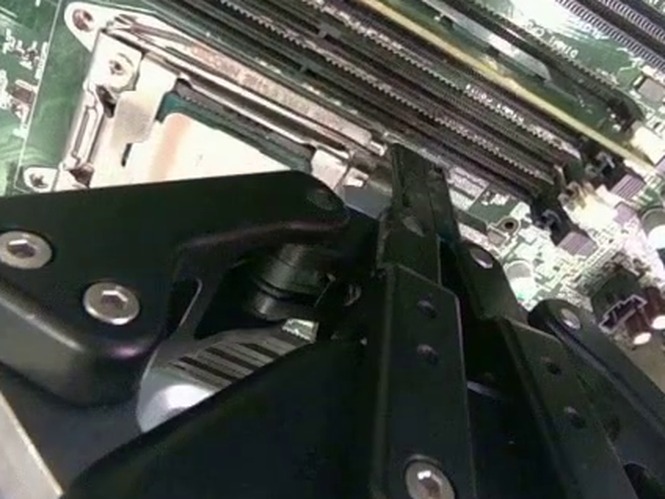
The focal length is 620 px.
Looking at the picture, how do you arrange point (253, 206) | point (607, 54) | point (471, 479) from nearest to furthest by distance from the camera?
point (471, 479), point (253, 206), point (607, 54)

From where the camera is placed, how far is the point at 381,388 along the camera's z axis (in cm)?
7.4

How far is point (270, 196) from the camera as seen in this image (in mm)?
105

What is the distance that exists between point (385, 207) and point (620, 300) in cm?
9.4

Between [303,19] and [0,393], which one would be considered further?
[303,19]

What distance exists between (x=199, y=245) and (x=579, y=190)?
104 millimetres

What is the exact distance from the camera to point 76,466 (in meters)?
0.066

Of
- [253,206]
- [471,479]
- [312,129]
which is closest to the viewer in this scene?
[471,479]

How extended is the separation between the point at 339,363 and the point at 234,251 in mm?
24

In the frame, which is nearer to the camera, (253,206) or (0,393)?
(0,393)

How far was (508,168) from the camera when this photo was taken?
16.3 cm

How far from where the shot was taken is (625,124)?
0.452 ft

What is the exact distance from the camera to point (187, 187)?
9.7 centimetres

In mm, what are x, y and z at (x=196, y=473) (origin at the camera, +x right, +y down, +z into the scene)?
(-13, 22, 63)

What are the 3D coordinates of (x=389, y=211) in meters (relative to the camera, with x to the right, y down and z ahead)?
(0.011, -0.008, 0.123)

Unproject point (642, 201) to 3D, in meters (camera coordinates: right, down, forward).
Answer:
(0.087, -0.013, 0.169)

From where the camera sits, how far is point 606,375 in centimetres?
10.4

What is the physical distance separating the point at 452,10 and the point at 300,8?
36mm

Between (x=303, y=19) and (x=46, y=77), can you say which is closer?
(x=303, y=19)

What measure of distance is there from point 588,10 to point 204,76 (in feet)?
0.308

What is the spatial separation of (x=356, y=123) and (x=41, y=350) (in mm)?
113

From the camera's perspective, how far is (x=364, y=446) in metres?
0.068

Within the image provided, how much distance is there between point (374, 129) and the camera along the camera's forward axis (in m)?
0.166
